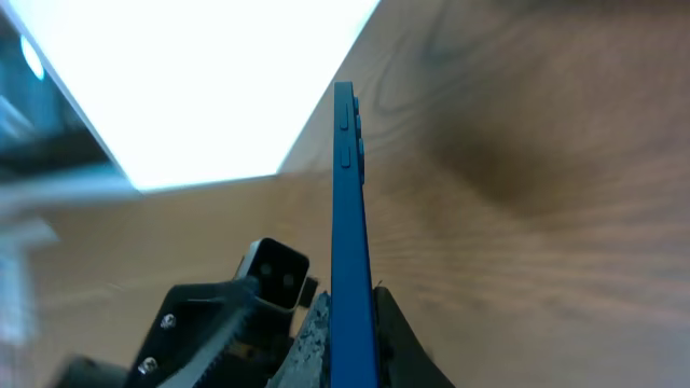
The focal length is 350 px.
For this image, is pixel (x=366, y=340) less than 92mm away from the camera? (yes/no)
yes
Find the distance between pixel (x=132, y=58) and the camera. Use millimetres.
410mm
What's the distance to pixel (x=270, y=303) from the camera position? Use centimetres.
23.3cm
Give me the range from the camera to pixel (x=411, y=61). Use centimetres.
36.0cm
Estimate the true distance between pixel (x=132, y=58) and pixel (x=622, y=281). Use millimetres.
510mm
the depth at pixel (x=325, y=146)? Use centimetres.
61.3cm
